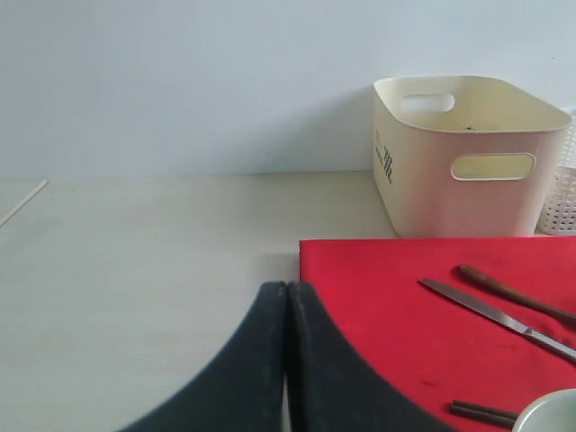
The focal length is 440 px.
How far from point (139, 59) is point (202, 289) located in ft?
1.115

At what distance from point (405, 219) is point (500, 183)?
101 mm

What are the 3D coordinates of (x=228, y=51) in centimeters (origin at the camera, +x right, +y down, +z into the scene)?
(-7.8, -19.3, 59.5)

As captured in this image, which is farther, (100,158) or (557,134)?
(100,158)

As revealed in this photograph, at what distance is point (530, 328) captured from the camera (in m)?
0.350

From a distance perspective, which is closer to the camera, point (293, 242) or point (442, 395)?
point (442, 395)

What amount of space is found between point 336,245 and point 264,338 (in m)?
0.365

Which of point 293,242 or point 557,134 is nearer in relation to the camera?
point 557,134

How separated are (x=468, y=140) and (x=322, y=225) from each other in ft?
0.669

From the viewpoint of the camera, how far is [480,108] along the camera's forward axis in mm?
603

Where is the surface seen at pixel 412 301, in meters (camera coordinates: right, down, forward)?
(0.108, 0.090, 0.380)

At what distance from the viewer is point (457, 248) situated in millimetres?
433

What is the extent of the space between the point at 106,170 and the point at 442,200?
492 millimetres

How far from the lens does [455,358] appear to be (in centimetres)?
33.0

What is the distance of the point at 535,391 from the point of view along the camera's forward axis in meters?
0.303

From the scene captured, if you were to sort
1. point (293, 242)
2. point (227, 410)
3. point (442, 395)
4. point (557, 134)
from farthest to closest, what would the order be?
point (293, 242), point (557, 134), point (442, 395), point (227, 410)

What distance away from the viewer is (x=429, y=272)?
16.09 inches

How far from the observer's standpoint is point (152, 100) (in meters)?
0.627

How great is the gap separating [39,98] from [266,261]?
0.414 metres

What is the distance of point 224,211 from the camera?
1.905ft

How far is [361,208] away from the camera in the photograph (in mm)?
570

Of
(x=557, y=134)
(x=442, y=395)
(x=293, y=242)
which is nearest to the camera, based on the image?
(x=442, y=395)

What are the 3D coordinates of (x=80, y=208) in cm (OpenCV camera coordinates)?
(-27.9, 1.7, 60.5)
